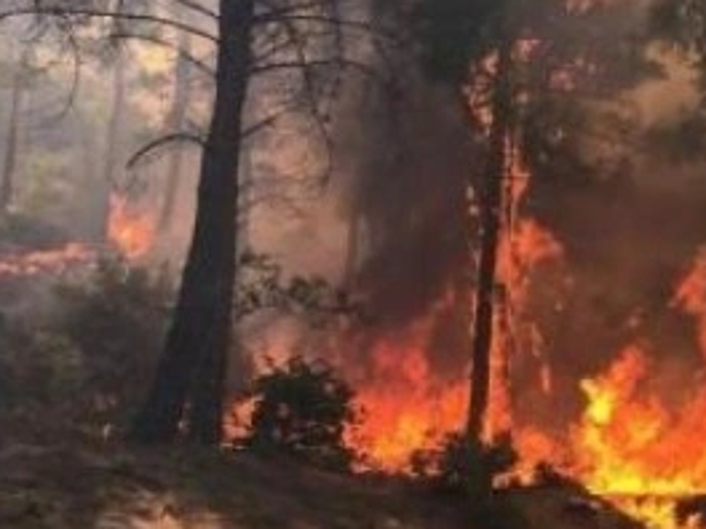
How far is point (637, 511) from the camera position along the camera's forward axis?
21.8m

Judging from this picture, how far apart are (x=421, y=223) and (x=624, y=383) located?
17.0 feet

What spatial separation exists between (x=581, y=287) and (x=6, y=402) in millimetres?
11508

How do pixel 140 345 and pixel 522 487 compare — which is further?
pixel 140 345

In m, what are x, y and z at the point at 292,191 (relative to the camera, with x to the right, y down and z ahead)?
(-1.82, -2.27, 43.47)

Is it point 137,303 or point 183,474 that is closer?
point 183,474

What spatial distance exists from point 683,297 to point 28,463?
56.6ft

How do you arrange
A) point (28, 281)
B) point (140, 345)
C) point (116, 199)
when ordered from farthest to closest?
point (116, 199)
point (28, 281)
point (140, 345)

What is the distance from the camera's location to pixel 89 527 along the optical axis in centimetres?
1185

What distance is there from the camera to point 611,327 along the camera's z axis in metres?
27.9

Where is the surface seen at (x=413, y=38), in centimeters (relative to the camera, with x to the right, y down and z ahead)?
(72, -268, 1656)

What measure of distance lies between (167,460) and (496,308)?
15188mm

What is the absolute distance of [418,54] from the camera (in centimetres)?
1673

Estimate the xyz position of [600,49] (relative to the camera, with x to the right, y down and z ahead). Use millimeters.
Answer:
(4288, -3729, 24024)

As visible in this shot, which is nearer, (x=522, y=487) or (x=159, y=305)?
(x=522, y=487)

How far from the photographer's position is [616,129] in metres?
25.4

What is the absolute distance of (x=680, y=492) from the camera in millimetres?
24725

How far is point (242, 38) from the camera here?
1614 cm

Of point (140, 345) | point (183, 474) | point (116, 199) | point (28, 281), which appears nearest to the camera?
point (183, 474)

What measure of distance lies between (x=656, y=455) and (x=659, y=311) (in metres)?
2.84

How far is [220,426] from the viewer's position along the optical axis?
18860mm

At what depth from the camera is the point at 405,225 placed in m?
28.8

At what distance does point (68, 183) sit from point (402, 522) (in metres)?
35.9
